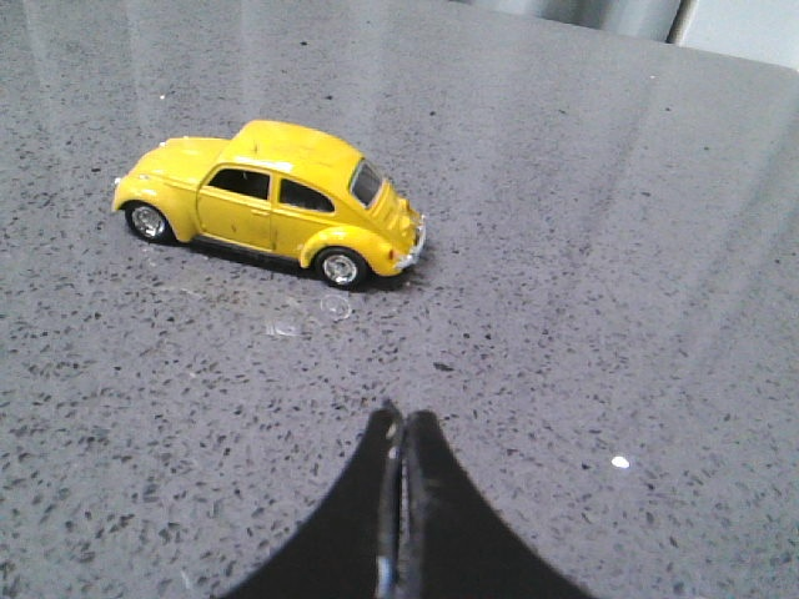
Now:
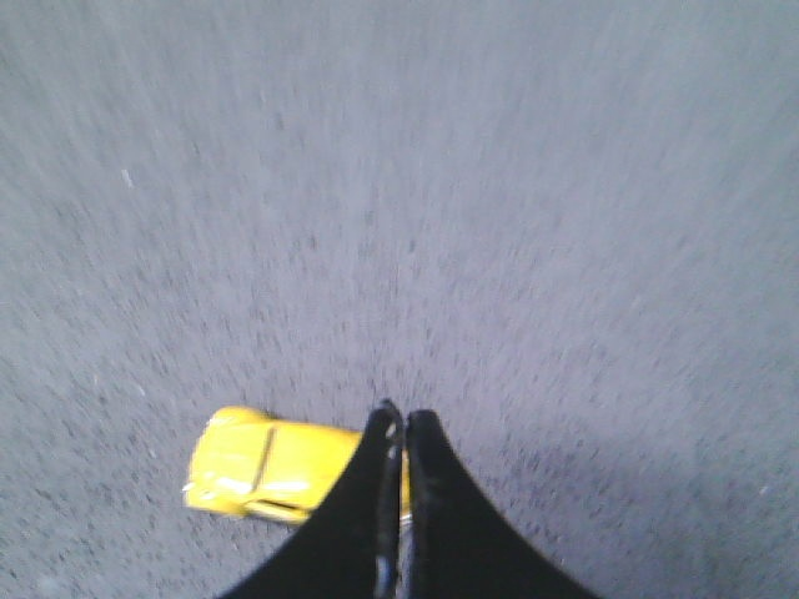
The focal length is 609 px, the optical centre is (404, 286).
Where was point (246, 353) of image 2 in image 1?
hidden
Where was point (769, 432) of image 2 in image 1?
out of view
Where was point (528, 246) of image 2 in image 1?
[556, 125]
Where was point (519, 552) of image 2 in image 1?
on the gripper
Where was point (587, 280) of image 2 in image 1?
[620, 150]
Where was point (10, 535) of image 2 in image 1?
out of view
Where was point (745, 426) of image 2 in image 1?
out of view
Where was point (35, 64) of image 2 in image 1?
out of view
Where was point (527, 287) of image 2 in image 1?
[558, 146]
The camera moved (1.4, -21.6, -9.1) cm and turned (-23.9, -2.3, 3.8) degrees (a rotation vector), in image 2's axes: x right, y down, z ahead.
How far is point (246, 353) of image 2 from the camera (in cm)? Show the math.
Match in image 1: hidden, so can't triangulate
Depth ~ 33.2 cm
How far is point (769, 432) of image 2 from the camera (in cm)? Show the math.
Match in image 1: out of view, so can't triangulate
Depth ~ 33.4 cm
